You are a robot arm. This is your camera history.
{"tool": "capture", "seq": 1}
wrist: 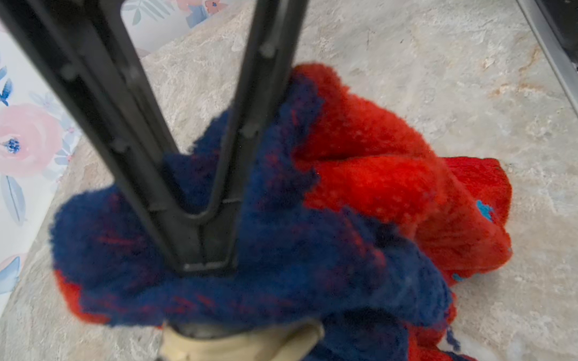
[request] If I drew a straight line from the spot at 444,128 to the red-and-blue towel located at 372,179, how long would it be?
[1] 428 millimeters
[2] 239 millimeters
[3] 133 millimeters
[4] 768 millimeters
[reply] [2]
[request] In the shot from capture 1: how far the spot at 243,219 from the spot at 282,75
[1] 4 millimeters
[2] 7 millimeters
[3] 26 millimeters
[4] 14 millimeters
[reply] [3]
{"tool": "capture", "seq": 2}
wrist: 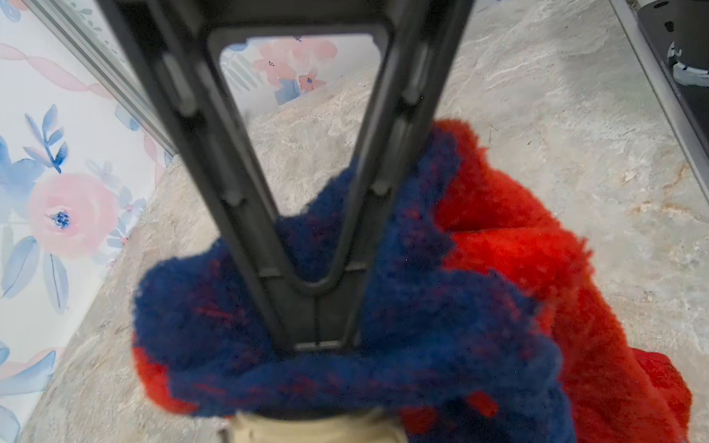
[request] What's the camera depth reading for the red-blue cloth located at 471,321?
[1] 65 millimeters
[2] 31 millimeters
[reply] [1]
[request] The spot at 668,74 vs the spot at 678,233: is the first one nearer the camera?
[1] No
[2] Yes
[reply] [1]
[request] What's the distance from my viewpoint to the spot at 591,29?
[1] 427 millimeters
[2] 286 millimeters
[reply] [1]
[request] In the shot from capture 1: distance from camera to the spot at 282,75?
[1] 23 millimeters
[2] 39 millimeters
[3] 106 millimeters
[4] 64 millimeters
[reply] [4]
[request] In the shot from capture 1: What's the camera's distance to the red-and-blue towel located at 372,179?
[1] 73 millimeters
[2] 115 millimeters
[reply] [1]
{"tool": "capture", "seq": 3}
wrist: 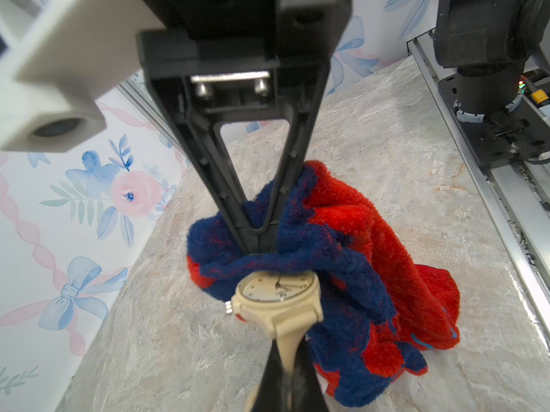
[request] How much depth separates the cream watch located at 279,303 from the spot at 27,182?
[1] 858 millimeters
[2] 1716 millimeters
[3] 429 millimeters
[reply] [3]
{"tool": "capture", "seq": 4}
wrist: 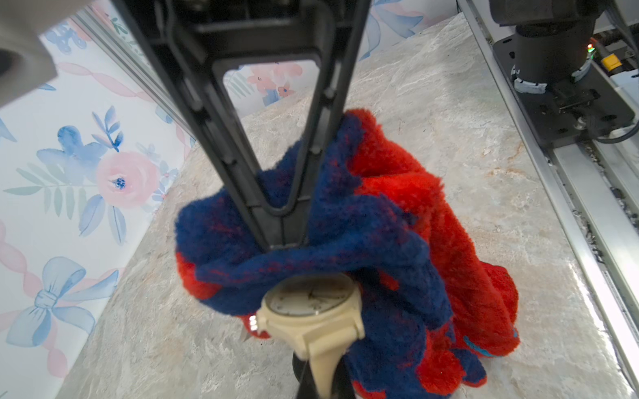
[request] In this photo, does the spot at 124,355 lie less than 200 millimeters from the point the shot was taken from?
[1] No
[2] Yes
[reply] [1]
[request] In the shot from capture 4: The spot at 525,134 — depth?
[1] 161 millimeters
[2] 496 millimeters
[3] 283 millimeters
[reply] [3]
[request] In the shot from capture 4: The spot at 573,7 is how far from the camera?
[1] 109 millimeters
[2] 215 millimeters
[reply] [2]
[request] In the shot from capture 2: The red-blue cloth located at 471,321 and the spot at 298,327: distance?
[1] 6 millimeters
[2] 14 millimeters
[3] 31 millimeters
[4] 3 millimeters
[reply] [3]
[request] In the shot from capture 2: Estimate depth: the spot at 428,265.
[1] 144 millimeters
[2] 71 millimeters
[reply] [2]
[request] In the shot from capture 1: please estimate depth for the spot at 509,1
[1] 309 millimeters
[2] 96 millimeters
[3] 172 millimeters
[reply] [1]
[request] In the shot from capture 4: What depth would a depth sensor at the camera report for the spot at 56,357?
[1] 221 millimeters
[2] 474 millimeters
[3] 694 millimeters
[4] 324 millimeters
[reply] [2]
